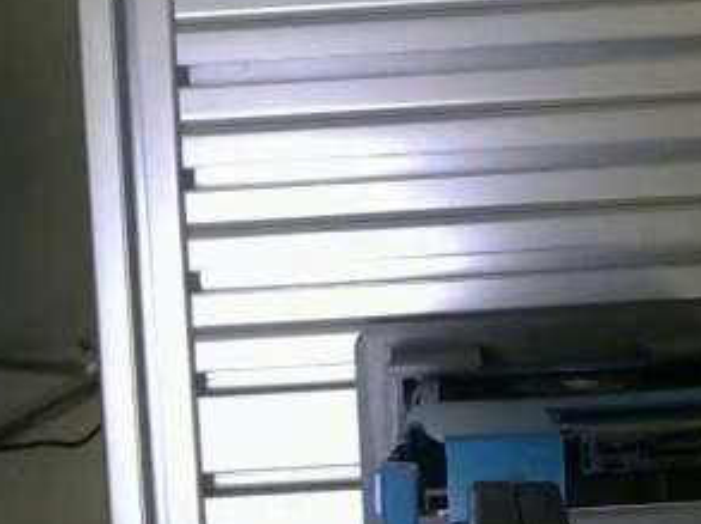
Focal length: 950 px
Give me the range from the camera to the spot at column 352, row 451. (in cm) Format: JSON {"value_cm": 37.0}
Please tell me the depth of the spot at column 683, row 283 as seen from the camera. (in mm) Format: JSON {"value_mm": 354}
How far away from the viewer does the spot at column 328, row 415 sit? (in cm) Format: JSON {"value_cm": 37.0}
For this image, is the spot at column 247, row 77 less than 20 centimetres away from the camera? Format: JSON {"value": false}
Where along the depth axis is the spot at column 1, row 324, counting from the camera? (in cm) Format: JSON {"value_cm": 123.7}
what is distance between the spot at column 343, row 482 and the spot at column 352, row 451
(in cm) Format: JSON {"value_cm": 1.3}
